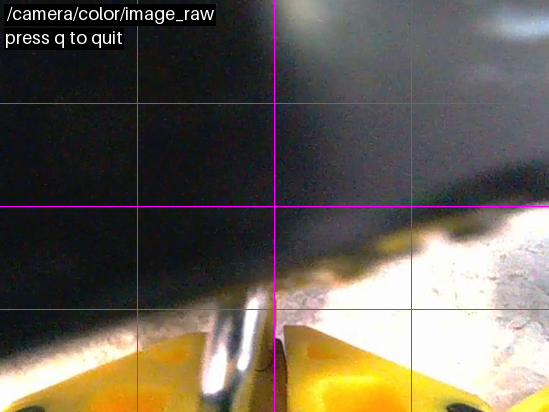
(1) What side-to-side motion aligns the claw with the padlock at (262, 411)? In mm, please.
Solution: 3 to the right
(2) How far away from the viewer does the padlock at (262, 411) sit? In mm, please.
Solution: 78
